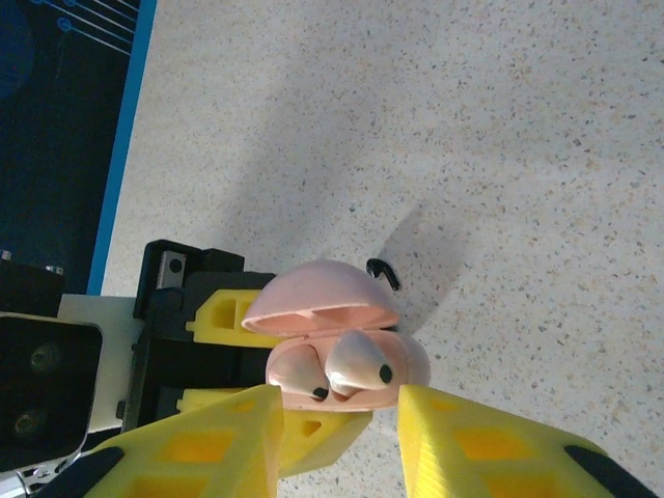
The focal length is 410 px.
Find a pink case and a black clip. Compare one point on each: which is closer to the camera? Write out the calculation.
Pink case: pixel (326, 298), depth ≈ 10.2 cm
Black clip: pixel (377, 267), depth ≈ 31.3 cm
Comparison: 10.2 < 31.3
Closer to the camera: pink case
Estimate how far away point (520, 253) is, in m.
0.256
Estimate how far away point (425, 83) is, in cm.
31.0
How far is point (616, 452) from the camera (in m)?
0.214
